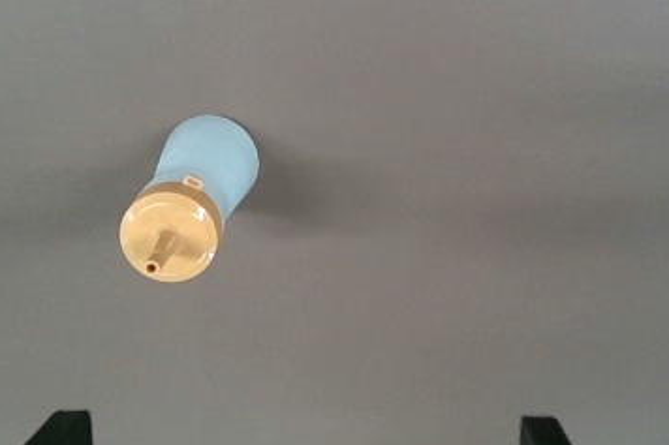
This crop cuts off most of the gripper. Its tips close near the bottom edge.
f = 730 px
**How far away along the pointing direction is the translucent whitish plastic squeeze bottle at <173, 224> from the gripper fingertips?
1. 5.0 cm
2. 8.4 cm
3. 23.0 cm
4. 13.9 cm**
3. 23.0 cm

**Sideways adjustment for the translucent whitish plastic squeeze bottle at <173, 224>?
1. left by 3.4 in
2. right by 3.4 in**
1. left by 3.4 in

